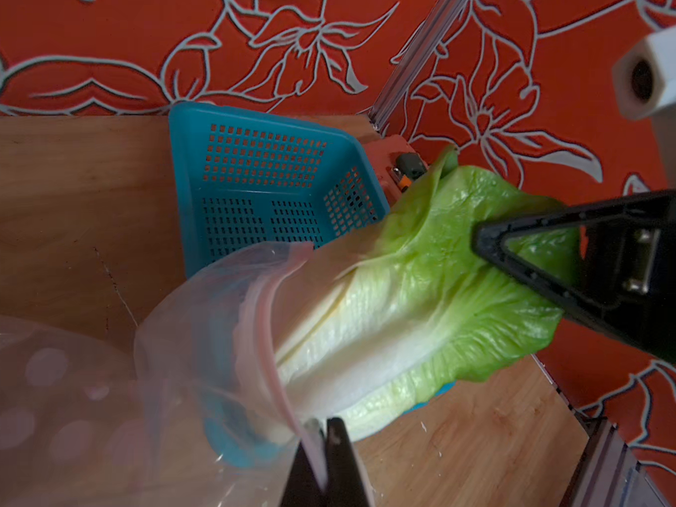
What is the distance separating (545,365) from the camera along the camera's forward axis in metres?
0.680

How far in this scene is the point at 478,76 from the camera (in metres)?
0.640

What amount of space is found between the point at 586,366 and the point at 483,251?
0.629 m

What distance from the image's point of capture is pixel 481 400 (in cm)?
50.3

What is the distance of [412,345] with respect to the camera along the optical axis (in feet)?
0.496

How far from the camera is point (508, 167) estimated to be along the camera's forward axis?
64.6 centimetres

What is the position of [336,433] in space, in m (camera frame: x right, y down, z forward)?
(-0.001, 0.043, 0.086)

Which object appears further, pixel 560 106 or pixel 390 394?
pixel 560 106

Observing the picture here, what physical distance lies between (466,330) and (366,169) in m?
0.332

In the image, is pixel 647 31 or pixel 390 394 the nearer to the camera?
pixel 390 394

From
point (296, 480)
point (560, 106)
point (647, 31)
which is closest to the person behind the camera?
point (296, 480)

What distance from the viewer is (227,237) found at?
1.408ft

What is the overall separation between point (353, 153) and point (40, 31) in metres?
0.383

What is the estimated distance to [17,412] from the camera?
257mm

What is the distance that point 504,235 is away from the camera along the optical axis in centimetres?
16.8

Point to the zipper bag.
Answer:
[49,394]

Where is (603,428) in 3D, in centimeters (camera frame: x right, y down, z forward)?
(46.0, 28.4, 60.8)

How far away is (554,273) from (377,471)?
30.5 cm
